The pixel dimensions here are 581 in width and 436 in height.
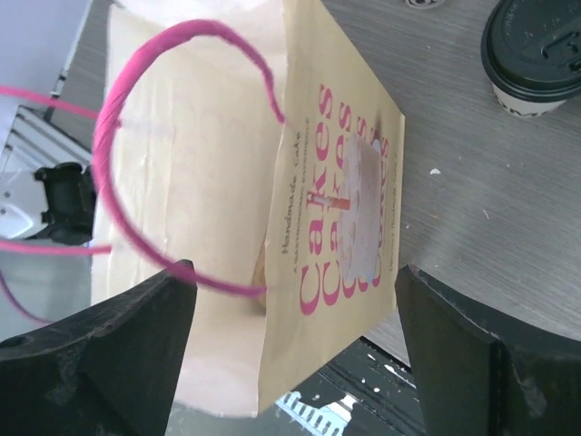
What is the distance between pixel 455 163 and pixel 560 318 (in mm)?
175

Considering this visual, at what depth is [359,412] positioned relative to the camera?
0.426 metres

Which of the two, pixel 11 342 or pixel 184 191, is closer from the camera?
pixel 11 342

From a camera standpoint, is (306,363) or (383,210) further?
(383,210)

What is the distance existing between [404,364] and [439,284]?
333 mm

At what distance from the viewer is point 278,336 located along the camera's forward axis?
0.599 feet

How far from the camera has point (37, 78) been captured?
69.2 cm

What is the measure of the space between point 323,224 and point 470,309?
5.28 inches

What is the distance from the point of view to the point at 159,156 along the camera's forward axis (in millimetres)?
259

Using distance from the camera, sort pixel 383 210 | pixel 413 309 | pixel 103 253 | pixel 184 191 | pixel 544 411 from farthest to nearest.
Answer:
1. pixel 383 210
2. pixel 184 191
3. pixel 103 253
4. pixel 413 309
5. pixel 544 411

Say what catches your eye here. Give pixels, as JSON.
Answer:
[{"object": "pink cord handle", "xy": [187, 31]}]

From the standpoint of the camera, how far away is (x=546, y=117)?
360mm

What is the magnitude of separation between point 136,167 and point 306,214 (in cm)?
11.6

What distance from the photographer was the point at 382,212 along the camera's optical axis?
34.6 cm

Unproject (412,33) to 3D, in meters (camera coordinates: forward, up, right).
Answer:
(0.415, 0.197, 0.131)

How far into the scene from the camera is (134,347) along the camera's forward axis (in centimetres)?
9.6

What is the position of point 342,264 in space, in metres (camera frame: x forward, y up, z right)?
(0.260, -0.031, 0.035)

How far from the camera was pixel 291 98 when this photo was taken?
0.605 feet
